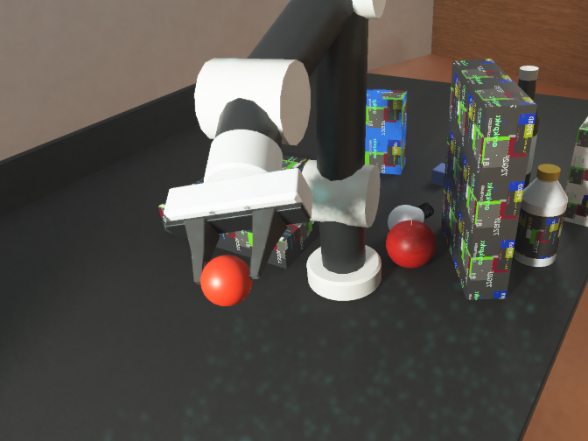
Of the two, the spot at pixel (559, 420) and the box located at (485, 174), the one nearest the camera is the box located at (485, 174).
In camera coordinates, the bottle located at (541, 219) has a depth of 74.2 cm.
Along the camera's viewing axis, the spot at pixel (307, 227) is 86.8 cm out.
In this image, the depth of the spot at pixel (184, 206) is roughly 47.1 cm.
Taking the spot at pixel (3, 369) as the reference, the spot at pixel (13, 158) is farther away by 36.4 cm.
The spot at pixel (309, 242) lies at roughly 88.5 cm from the camera.
